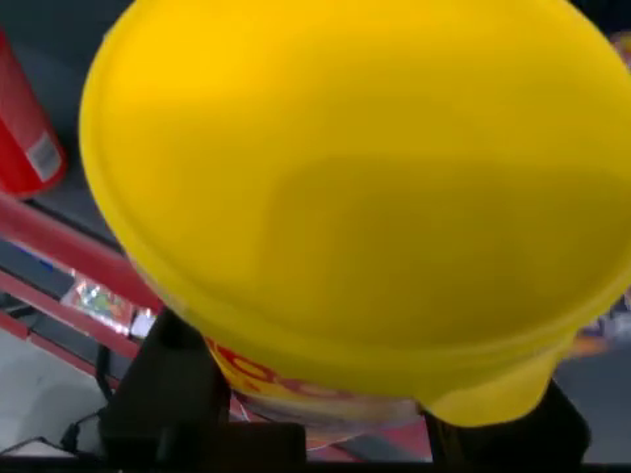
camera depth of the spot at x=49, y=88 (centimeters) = 38.3
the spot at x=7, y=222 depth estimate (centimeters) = 33.1
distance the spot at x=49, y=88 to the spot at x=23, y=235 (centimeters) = 14.6
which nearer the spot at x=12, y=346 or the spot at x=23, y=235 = spot at x=23, y=235
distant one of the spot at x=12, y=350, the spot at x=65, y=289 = spot at x=12, y=350
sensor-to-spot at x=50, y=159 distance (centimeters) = 30.3
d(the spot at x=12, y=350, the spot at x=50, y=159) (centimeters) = 105.3
